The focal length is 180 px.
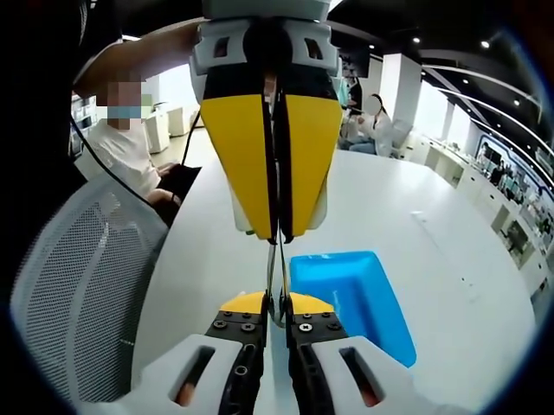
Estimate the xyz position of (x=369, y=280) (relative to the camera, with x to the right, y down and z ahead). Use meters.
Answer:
(0.124, 0.096, 0.218)

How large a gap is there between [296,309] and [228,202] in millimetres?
325

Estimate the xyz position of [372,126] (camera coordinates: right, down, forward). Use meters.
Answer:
(1.066, -0.970, 1.741)

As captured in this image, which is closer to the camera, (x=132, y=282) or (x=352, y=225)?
(x=132, y=282)

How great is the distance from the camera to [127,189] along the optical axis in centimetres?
21.6

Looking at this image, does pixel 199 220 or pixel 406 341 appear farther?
pixel 199 220

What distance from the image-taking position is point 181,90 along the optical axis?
3.06m

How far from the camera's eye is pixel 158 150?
2.60 m

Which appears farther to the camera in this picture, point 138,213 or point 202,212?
point 202,212

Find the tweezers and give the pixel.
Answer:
(274, 259)

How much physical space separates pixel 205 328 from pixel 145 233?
0.19 metres

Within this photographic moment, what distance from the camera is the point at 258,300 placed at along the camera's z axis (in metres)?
0.09

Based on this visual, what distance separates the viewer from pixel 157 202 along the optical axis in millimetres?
631

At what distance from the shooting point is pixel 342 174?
0.54 metres

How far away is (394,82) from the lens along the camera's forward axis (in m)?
2.51

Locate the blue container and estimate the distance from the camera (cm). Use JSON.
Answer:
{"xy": [346, 290], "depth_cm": 22.8}

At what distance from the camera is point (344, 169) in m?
0.57

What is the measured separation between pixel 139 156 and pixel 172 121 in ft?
10.88

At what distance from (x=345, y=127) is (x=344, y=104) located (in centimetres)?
52.7
